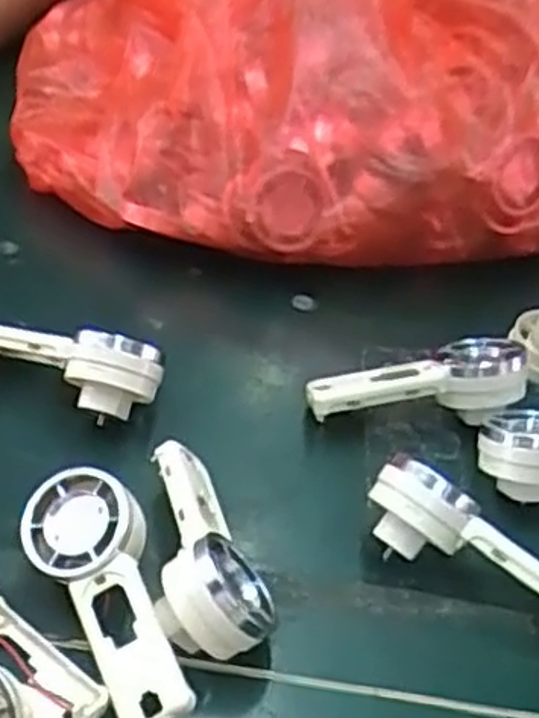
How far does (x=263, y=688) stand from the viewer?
308 mm

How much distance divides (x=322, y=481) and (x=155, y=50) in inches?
10.10

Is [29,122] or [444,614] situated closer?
[444,614]

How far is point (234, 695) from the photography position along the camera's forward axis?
306 millimetres

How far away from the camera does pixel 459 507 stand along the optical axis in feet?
1.10

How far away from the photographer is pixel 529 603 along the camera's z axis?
0.34 metres

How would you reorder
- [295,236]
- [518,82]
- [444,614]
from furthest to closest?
[518,82] > [295,236] > [444,614]

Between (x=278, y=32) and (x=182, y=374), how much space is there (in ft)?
0.60

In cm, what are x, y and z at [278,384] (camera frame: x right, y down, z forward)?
(0.4, 1.2, 43.0)

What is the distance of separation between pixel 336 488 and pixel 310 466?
0.055ft

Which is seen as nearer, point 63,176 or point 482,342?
point 482,342

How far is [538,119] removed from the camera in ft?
1.55

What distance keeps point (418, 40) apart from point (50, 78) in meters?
0.20

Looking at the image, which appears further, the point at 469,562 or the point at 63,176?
the point at 63,176

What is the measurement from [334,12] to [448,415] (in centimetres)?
19.5

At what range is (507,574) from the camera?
344 millimetres

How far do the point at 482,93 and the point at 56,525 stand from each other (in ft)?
1.02

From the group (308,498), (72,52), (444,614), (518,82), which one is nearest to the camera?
(444,614)

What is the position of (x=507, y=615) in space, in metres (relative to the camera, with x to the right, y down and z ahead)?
(0.087, 0.094, 0.340)

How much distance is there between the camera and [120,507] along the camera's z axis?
0.32 metres

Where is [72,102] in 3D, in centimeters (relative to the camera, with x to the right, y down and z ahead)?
(-11.0, -14.1, 53.4)

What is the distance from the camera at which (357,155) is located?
0.47 m

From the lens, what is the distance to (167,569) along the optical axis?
30.6 cm
